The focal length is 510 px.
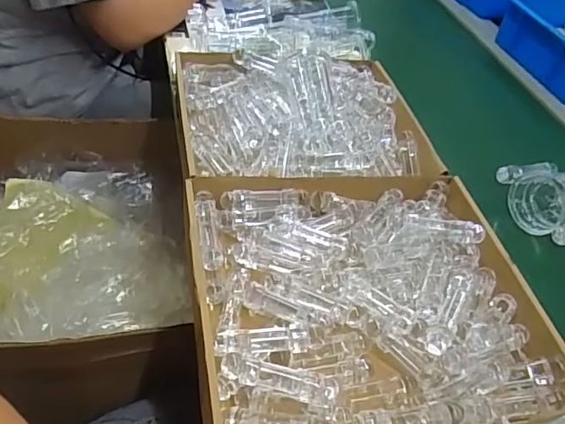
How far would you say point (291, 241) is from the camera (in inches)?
20.13

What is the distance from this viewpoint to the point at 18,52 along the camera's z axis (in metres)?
0.829

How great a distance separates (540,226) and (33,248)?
686mm

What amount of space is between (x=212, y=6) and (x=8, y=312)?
630 millimetres

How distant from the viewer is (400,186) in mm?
591

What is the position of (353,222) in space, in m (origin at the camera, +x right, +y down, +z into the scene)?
(0.076, 0.012, 0.551)

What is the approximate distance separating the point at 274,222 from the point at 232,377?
0.172m

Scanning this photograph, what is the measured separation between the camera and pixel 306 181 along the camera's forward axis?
569 mm

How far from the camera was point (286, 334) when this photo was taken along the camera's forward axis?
0.431m

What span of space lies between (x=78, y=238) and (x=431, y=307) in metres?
0.530

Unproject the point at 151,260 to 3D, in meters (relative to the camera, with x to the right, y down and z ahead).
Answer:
(-0.209, 0.077, 0.802)

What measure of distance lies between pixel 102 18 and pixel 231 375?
1.939 feet

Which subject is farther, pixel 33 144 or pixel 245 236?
pixel 33 144

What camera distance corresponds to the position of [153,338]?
1.832 ft

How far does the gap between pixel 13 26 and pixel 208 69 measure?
365 mm

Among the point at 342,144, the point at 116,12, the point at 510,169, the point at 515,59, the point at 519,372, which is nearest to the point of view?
the point at 519,372

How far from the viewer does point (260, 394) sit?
1.329ft

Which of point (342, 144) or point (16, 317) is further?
point (16, 317)

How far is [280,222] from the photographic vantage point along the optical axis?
527mm

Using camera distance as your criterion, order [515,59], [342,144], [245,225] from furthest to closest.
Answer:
[515,59] > [342,144] > [245,225]

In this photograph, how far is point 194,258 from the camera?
1.501 feet

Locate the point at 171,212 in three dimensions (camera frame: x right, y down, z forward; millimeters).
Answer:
(-196, 1, 893)
